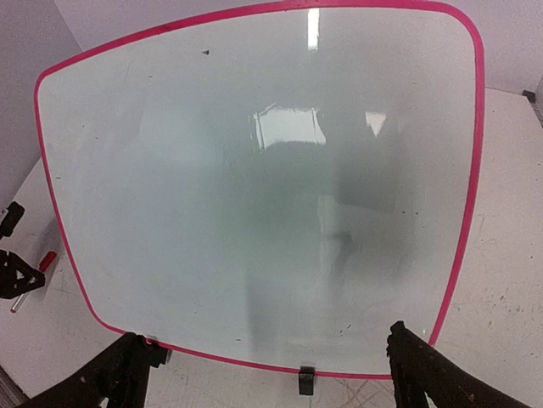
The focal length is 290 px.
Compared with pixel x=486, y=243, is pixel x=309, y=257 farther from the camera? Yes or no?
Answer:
No.
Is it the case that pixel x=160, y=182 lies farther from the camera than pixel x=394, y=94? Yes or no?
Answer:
Yes.
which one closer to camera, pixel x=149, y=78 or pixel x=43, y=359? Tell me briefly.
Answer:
Should be pixel x=149, y=78.
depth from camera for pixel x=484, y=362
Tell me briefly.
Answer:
About 207 millimeters.
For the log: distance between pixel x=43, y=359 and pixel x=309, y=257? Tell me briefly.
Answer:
It comes to 415 millimeters.
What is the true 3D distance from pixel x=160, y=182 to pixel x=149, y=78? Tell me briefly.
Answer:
Straight line: 71 millimeters.
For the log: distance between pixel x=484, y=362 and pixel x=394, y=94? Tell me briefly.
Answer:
~273 millimeters
